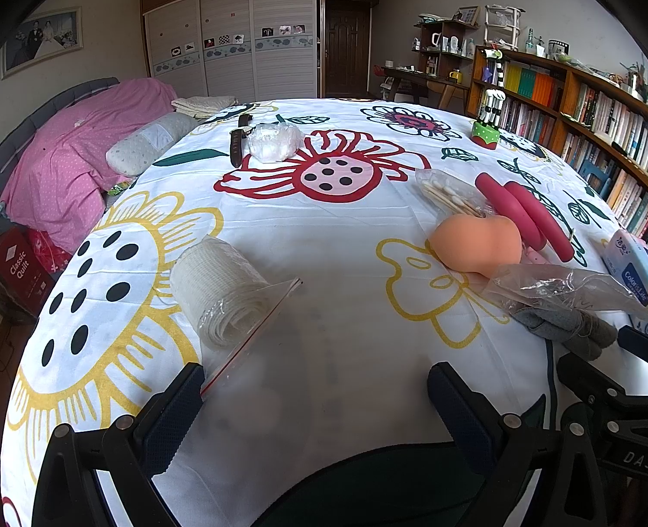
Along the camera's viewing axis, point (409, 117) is 38.2 centimetres out.
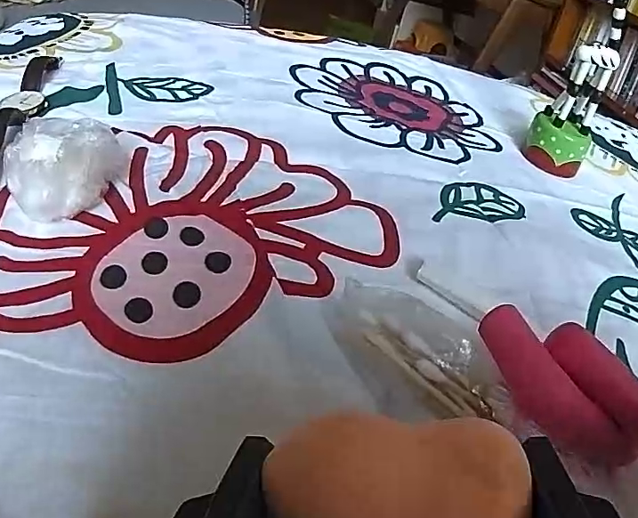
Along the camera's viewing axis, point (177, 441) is 15.1 centimetres out.
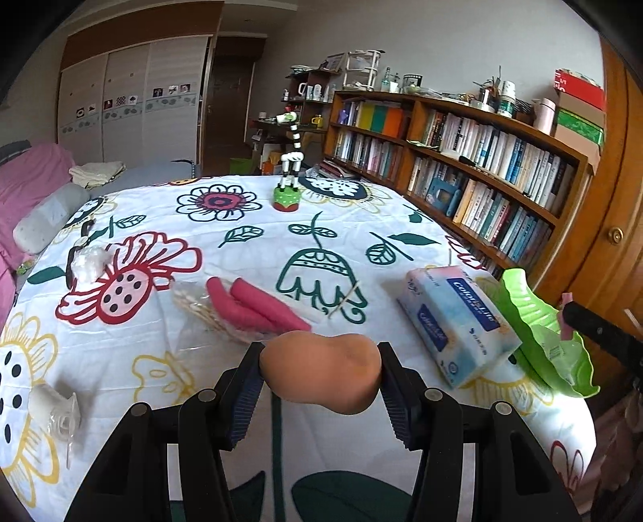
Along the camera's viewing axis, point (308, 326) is 19.1 centimetres out.
